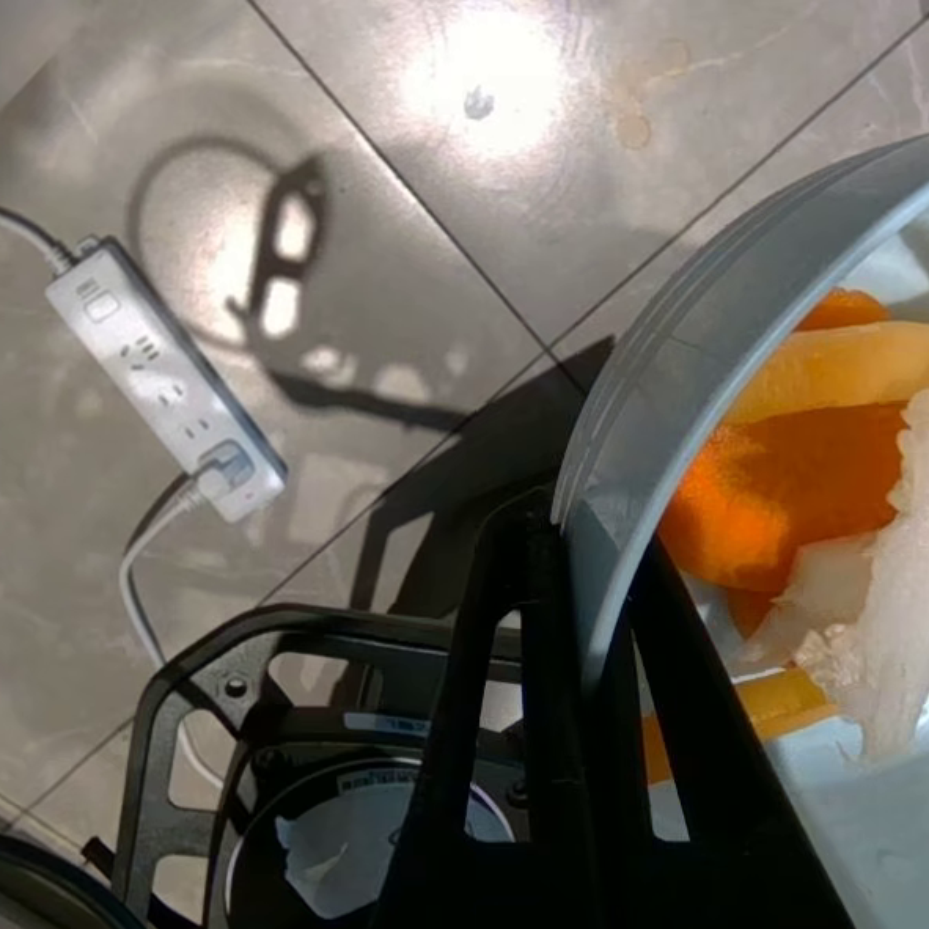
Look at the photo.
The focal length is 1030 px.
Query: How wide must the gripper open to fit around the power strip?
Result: The power strip: about 6.1 centimeters.
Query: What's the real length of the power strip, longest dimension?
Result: Roughly 20.9 centimeters at its longest.
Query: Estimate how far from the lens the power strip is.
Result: I'd say 70.8 centimeters.
